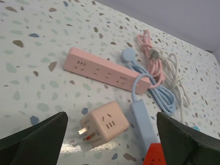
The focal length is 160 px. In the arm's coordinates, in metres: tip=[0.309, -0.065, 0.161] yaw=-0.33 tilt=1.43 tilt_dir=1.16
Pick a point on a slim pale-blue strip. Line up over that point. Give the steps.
Slim pale-blue strip: at (142, 125)
Going straight down, the gripper lands at: (70, 145)
Offset right in the picture ≈ 0.126 m
Offset up in the picture ≈ 0.044 m
Picture right, in the arm's axes = (cos(yaw), sin(yaw)) = (cos(-0.33), sin(-0.33)) = (0.946, -0.324)
Picture up, in the arm's axes = (-sin(yaw), cos(yaw)) = (0.324, 0.946)
Move = offset right × picture right + offset up × picture up = 0.126 × (0.946, -0.324) + 0.044 × (0.324, 0.946) = (0.133, 0.001) m
Goal = tip + move = (0.309, -0.065) + (0.133, 0.001) = (0.442, -0.064) m
Distance to move = √(0.133² + 0.001²) = 0.133 m
Lined up to begin with (within 0.02 m)? 0.133 ≥ 0.02, so no
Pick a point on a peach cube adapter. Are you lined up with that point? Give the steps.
Peach cube adapter: at (105, 123)
Going straight down, the gripper lands at: (70, 145)
Offset right in the picture ≈ 0.038 m
Offset up in the picture ≈ 0.029 m
Picture right, in the arm's axes = (cos(yaw), sin(yaw)) = (cos(-0.33), sin(-0.33)) = (0.946, -0.324)
Picture up, in the arm's axes = (-sin(yaw), cos(yaw)) = (0.324, 0.946)
Move = offset right × picture right + offset up × picture up = 0.038 × (0.946, -0.324) + 0.029 × (0.324, 0.946) = (0.045, 0.015) m
Goal = tip + move = (0.309, -0.065) + (0.045, 0.015) = (0.354, -0.050) m
Distance to move = √(0.045² + 0.015²) = 0.047 m
Lined up (within 0.02 m)? 0.047 ≥ 0.02, so no
